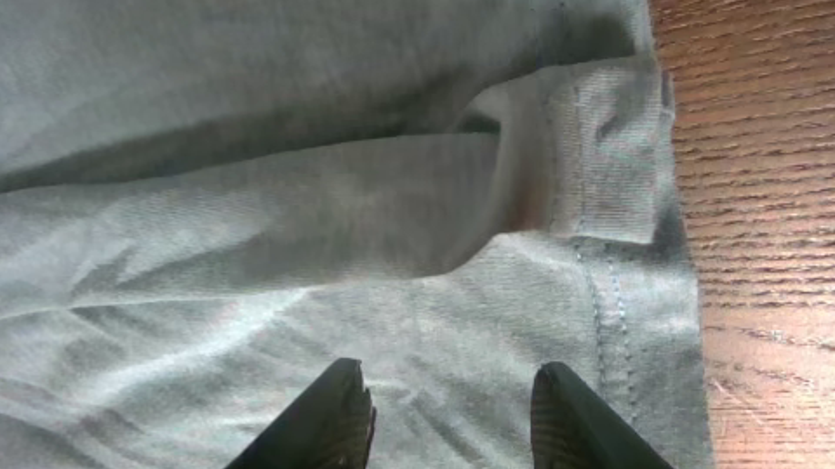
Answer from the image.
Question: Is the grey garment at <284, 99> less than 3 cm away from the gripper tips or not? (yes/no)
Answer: no

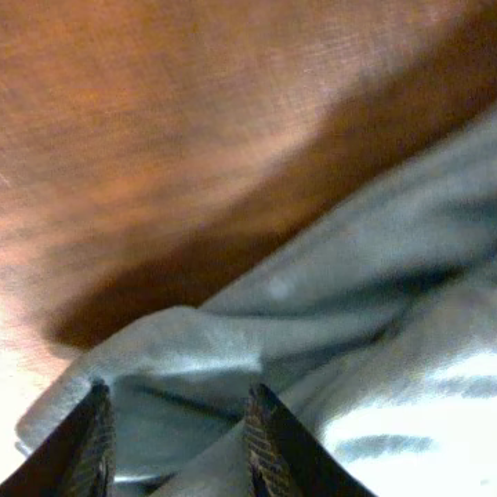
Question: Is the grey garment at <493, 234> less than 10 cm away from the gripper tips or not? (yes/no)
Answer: yes

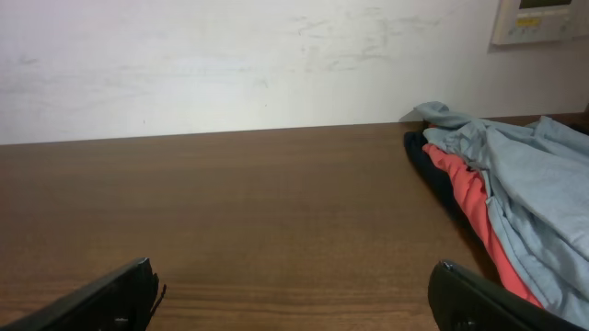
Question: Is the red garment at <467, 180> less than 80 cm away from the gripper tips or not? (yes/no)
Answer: yes

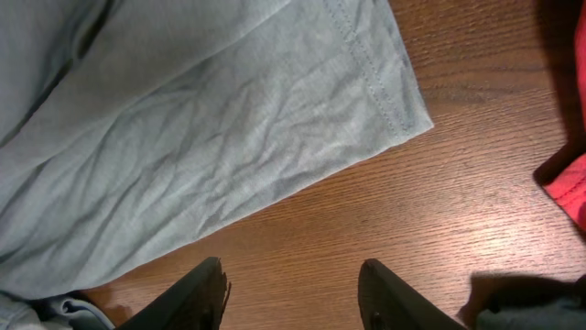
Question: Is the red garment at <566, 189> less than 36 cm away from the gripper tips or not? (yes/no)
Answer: yes

